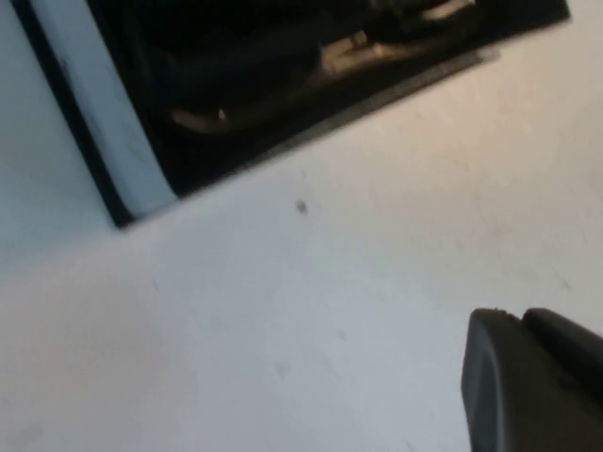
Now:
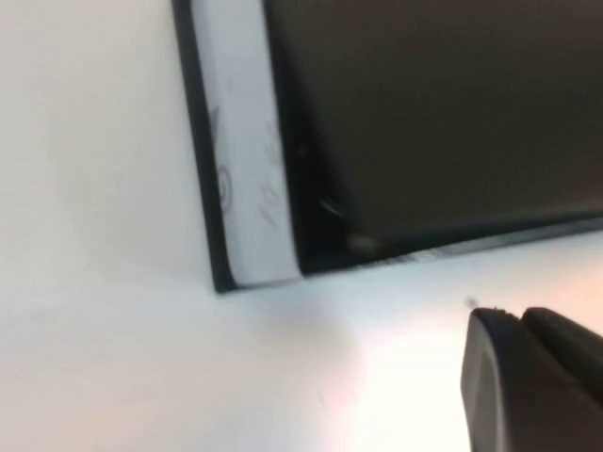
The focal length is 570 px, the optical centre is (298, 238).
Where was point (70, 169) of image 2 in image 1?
out of view
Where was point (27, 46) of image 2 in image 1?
out of view
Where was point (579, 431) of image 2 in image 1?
on the gripper
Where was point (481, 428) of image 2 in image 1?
on the gripper
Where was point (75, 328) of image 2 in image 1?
out of view
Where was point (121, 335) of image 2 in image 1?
out of view
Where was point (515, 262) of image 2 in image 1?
[339, 157]
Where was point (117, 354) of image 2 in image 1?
out of view
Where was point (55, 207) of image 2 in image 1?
out of view
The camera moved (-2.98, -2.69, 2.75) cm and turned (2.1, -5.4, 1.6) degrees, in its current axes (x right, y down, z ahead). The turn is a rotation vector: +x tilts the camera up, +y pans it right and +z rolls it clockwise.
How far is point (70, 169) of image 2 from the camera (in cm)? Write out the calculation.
Same point in image 1: out of view, so can't triangulate
Estimated depth ≈ 11.0 cm
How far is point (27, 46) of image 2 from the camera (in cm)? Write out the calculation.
Same point in image 1: out of view, so can't triangulate
Estimated depth ≈ 10.8 cm
